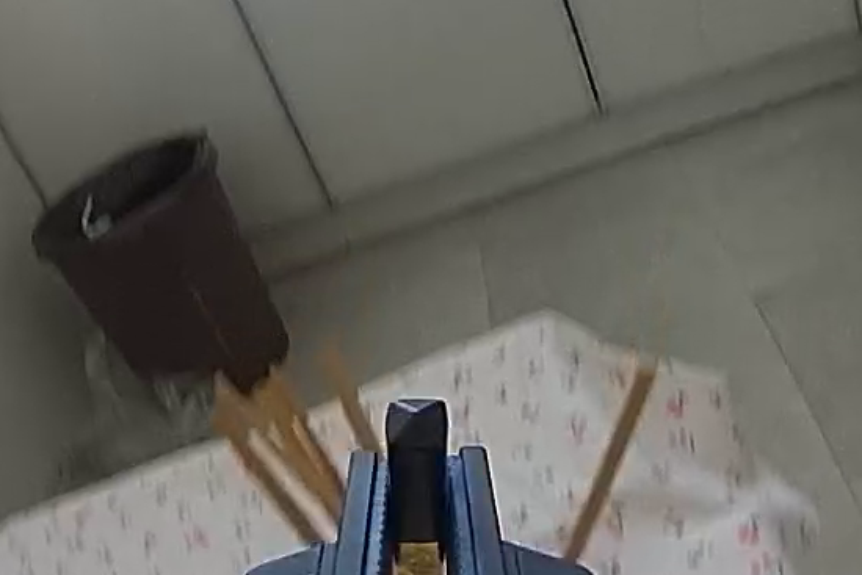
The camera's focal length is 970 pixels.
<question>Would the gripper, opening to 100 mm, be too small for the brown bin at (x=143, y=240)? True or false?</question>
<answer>True.</answer>
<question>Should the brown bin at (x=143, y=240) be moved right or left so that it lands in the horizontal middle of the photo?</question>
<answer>Right.</answer>
